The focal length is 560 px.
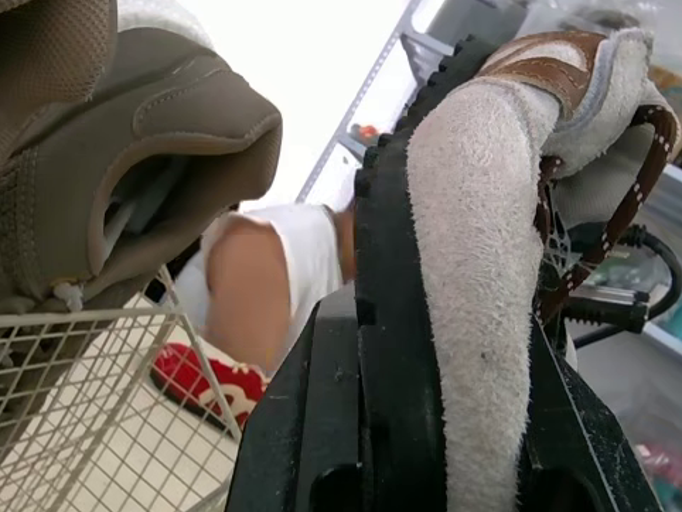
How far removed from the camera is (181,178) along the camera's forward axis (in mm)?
211

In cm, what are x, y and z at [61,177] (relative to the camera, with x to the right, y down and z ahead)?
(-8.7, -2.4, 17.6)

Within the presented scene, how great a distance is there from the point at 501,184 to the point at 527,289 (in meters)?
0.013

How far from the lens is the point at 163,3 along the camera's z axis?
0.743 ft

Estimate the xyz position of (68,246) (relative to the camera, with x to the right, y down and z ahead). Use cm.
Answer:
(-8.7, -0.3, 18.0)

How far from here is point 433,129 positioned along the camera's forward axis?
0.076 metres

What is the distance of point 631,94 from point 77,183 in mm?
155

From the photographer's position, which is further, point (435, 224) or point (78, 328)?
point (78, 328)

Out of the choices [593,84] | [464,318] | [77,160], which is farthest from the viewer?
[77,160]

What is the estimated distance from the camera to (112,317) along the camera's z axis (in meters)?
0.219

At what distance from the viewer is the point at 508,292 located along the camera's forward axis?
0.061 metres

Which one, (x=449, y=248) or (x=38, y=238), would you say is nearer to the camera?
(x=449, y=248)

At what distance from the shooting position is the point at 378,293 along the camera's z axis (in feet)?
0.215

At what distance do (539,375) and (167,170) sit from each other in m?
0.174

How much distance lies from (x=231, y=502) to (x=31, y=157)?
0.512ft

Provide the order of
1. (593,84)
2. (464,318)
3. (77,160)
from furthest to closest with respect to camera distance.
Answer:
(77,160) > (593,84) > (464,318)

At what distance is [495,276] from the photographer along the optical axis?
6.1 cm

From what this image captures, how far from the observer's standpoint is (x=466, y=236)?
63 mm

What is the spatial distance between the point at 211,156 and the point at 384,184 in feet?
0.460

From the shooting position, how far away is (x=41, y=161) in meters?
0.176

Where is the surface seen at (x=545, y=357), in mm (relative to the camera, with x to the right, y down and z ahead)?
(25, 12, 66)

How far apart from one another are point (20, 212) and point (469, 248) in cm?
16.0

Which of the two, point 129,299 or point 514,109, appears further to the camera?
point 129,299
